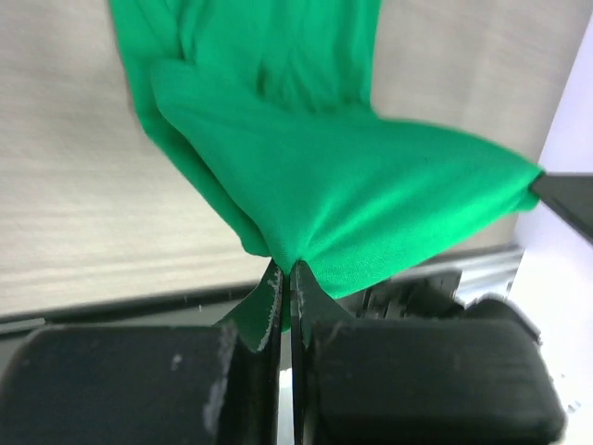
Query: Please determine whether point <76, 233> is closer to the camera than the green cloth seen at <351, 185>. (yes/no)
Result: No
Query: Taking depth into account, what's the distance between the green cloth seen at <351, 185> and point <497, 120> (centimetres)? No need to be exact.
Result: 42cm
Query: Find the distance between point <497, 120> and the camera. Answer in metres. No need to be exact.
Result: 0.49m
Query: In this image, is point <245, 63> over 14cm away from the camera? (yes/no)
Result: Yes
